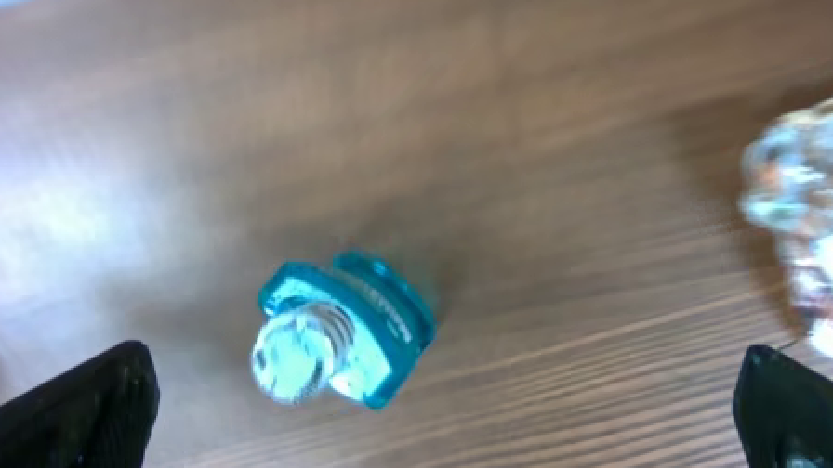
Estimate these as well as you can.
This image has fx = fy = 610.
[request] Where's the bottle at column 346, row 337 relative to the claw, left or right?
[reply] Left, I think.
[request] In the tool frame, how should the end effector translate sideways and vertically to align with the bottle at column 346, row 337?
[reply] You'd move 4.0 centimetres left and 9.6 centimetres down.
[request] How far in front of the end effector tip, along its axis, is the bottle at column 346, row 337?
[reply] Roughly 11.6 centimetres.
